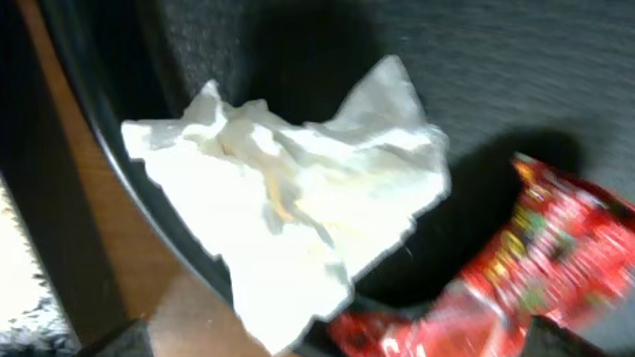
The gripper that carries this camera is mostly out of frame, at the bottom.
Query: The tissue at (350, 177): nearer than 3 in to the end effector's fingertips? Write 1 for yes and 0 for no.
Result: 1
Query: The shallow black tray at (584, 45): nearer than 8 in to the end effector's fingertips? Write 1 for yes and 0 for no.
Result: 1
